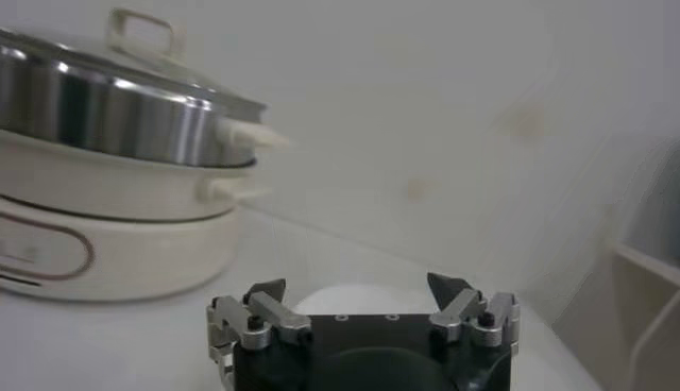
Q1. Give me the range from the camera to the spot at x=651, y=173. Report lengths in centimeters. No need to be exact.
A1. About 66 cm.

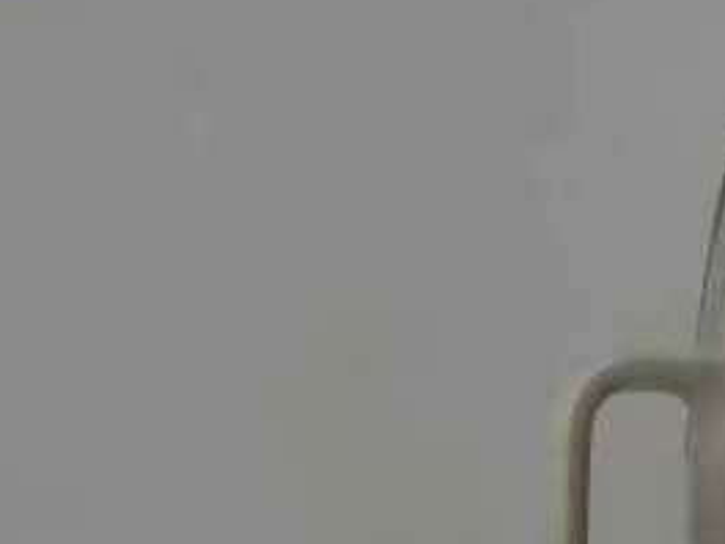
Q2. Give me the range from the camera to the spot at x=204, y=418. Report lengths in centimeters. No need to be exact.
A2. About 52 cm.

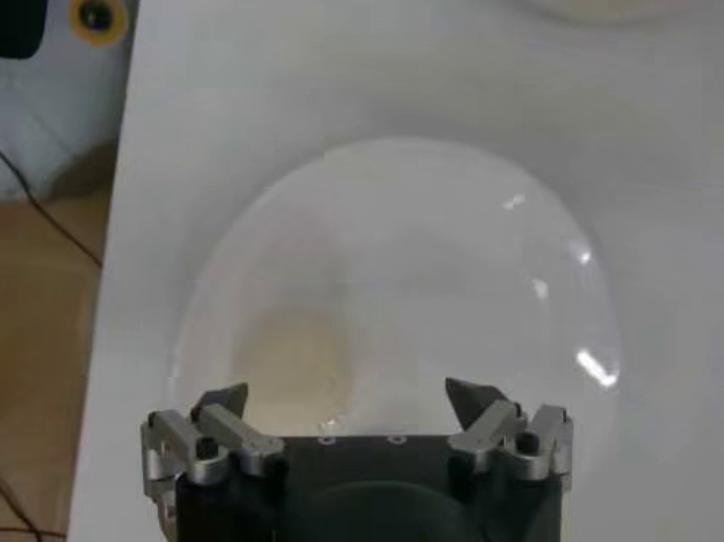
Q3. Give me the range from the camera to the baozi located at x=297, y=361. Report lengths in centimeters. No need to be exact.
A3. About 33 cm.

